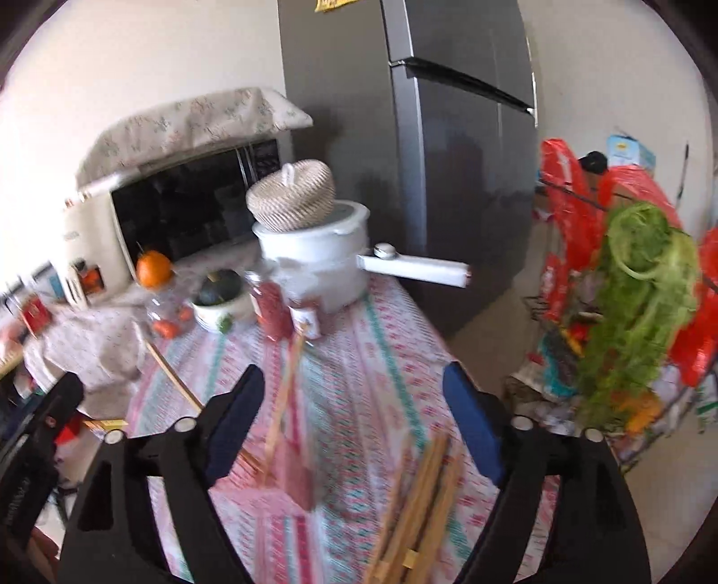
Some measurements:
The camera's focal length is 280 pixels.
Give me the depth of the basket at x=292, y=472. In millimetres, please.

It's 223 millimetres away.

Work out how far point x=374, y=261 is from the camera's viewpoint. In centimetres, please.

Somewhere near 52.0 centimetres.

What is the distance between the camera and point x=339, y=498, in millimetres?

The camera is 250 millimetres from point x=339, y=498.

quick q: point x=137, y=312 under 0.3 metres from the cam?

No.

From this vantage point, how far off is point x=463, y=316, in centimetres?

It's 88.8 centimetres away.

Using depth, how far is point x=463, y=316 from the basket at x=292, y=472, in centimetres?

Close to 79.9 centimetres.

